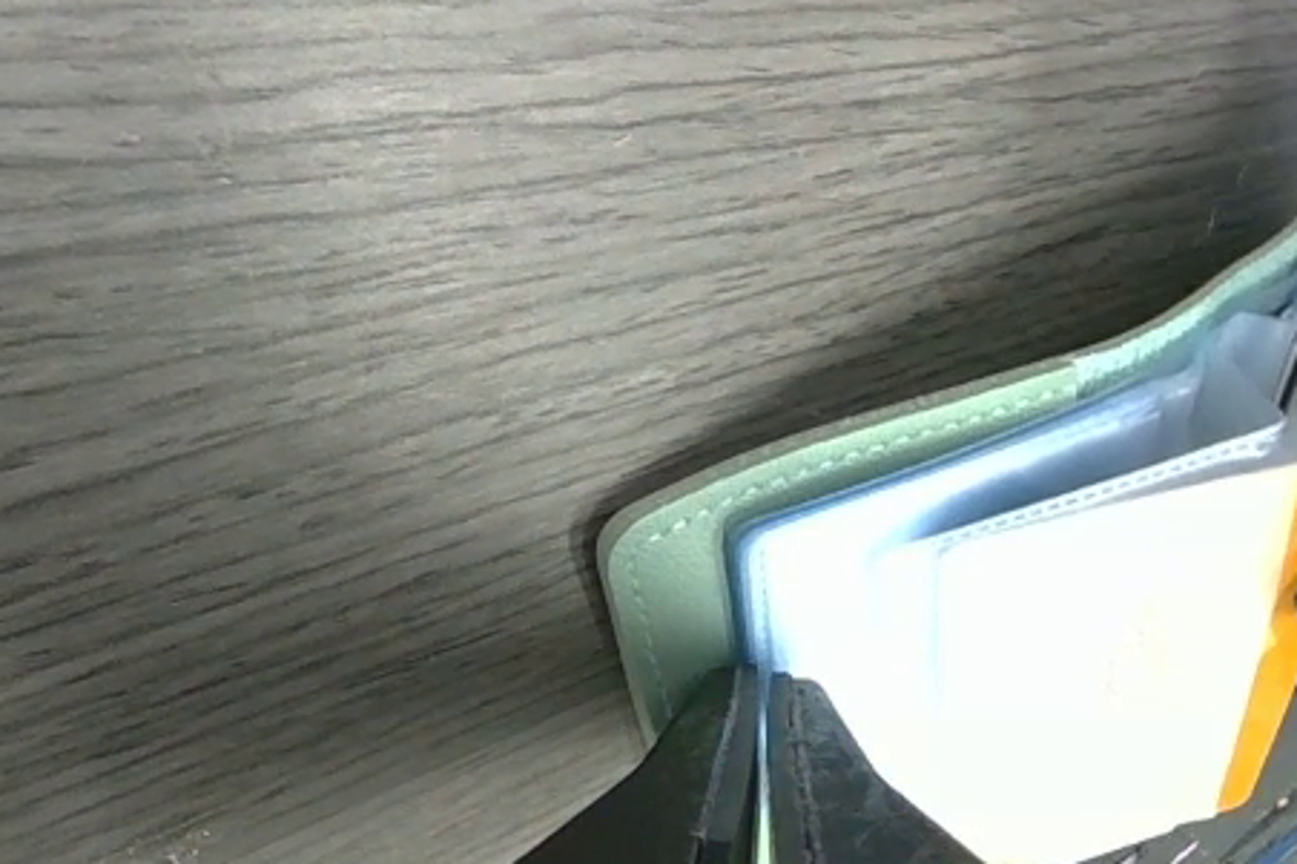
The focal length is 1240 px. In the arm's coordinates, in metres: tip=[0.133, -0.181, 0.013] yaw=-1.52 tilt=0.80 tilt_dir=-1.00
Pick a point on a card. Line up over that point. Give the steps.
Card: at (1132, 647)
Where the gripper would land: (725, 675)
Error right in the picture ~ 0.044 m
Error up in the picture ~ -0.001 m
Picture right, in the arm's axes = (cos(yaw), sin(yaw)) = (cos(-1.52), sin(-1.52)) = (0.051, -0.999)
Picture up, in the arm's axes = (-sin(yaw), cos(yaw)) = (0.999, 0.051)
Move = error right * picture right + error up * picture up = 0.044 * (0.051, -0.999) + (-0.001) * (0.999, 0.051) = (0.001, -0.044) m
Target = tip + move = (0.133, -0.181) + (0.001, -0.044) = (0.134, -0.225) m
Distance to move = sqrt(0.001**2 + (-0.044)**2) = 0.044 m
Lined up before the move (within 0.02 m)? 0.044 >= 0.02, so no
